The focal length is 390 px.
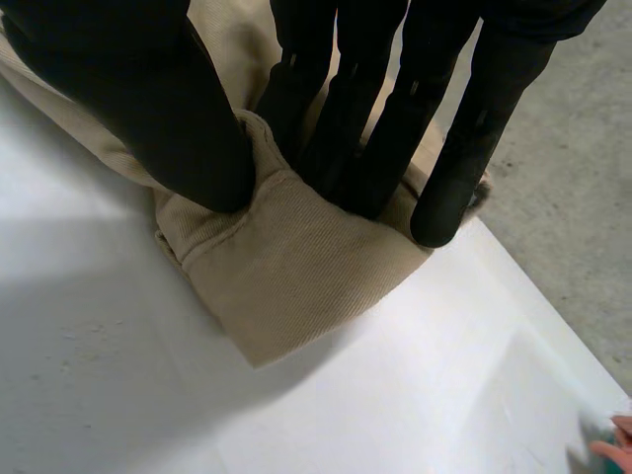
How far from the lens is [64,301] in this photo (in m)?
0.101

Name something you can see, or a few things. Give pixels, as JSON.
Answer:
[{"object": "cloth", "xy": [297, 268]}]

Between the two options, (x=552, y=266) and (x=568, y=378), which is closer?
(x=568, y=378)

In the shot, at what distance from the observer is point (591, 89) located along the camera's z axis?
48.3 centimetres

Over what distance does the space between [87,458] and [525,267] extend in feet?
1.884

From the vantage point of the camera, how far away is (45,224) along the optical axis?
0.364 feet

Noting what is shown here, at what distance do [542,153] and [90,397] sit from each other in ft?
1.898

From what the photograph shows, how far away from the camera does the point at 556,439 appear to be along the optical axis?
24.8cm

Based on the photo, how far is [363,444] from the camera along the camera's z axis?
0.141 metres

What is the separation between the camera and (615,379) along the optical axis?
49.5 centimetres

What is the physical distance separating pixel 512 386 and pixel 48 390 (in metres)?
0.262

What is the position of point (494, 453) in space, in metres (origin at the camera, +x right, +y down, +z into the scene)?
(0.091, 0.110, 0.193)

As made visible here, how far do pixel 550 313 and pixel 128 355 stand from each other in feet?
1.726

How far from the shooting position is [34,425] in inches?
3.26

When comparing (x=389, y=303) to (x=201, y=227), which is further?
(x=389, y=303)

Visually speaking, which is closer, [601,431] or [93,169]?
[93,169]

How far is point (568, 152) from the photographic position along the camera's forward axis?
50.2 centimetres

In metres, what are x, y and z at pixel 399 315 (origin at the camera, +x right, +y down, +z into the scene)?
(0.047, 0.045, 0.212)
